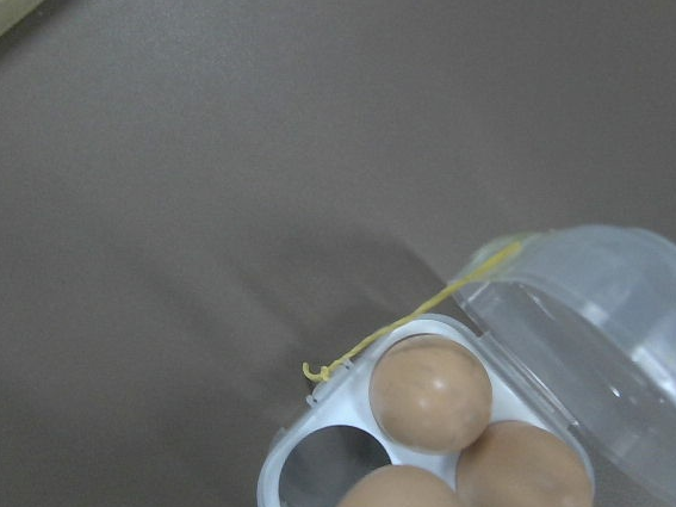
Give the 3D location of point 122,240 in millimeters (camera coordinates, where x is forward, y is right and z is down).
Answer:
(232, -89, -5)

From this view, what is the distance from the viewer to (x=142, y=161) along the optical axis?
237 millimetres

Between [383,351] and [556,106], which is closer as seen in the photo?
[383,351]

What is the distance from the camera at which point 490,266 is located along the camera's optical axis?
15.3 centimetres

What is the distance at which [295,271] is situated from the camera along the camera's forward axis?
239 mm

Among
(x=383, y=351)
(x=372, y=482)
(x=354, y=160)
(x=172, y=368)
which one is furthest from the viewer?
(x=354, y=160)

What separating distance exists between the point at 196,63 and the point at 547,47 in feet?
0.547

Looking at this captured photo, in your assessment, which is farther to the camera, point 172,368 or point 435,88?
point 435,88

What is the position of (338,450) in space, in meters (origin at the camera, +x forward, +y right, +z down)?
(0.226, 0.000, 0.080)

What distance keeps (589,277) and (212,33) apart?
0.652 ft

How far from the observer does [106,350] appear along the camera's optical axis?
8.91 inches

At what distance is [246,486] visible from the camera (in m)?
0.225

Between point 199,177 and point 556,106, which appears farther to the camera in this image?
point 556,106

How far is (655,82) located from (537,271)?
207 millimetres

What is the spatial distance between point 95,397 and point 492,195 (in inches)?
7.51

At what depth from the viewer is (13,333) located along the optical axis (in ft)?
0.732

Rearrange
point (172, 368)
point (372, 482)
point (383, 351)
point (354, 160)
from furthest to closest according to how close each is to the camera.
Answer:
point (354, 160) → point (172, 368) → point (383, 351) → point (372, 482)

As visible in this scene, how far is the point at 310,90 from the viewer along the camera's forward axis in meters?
0.250

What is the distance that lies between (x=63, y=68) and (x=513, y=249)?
0.201 metres

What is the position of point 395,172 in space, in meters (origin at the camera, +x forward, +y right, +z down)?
(0.250, 0.026, -0.037)

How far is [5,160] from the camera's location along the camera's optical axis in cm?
23.1

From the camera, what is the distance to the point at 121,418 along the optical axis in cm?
22.4
